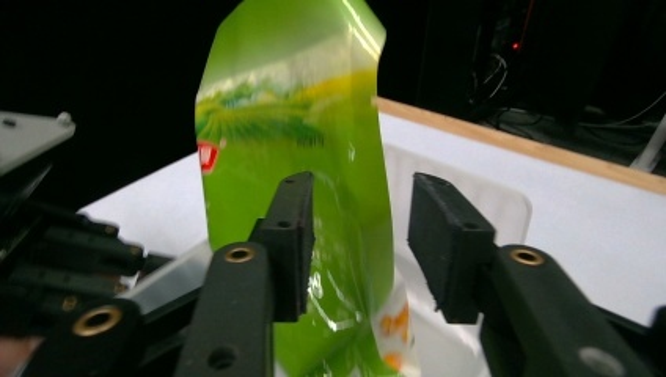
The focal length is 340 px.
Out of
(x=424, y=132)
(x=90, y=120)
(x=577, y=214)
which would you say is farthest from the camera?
(x=90, y=120)

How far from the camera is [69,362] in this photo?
0.160 feet

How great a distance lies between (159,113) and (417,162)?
3.004 ft

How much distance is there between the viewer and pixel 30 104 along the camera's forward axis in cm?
74.3

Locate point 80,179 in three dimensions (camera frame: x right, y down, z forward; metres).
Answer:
(-0.643, -0.021, 0.867)

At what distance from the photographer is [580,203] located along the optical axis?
31.4 centimetres

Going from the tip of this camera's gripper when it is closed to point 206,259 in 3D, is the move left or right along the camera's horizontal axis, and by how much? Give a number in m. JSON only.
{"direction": "left", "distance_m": 0.077}

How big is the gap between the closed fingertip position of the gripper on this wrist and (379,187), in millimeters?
10

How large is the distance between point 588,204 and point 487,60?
1.582 m

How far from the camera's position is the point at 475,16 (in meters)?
1.355

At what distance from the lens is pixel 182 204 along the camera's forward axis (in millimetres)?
367

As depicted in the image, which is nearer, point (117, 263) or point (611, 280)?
point (117, 263)

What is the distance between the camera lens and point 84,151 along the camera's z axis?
850 millimetres

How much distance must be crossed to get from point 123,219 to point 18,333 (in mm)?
237

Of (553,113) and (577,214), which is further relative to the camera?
(553,113)

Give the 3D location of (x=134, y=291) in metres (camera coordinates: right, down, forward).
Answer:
(-0.094, 0.049, 0.161)

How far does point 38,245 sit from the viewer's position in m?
0.182

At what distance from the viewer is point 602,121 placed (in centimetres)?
158.1

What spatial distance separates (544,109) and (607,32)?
410mm

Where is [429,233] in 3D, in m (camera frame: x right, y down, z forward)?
(0.025, 0.012, 0.088)

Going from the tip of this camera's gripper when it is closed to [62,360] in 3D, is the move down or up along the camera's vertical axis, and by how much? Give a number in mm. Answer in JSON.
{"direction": "down", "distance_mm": 18}

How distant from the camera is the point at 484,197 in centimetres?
21.1

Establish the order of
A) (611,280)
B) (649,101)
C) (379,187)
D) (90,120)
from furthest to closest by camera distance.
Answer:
(649,101) > (90,120) > (611,280) > (379,187)

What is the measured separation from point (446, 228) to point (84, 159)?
1020mm

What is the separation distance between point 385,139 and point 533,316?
15.69 inches

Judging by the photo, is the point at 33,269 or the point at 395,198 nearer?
the point at 33,269

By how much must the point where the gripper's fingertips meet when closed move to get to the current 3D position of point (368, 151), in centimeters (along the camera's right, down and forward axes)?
(0.3, -1.8, -0.1)
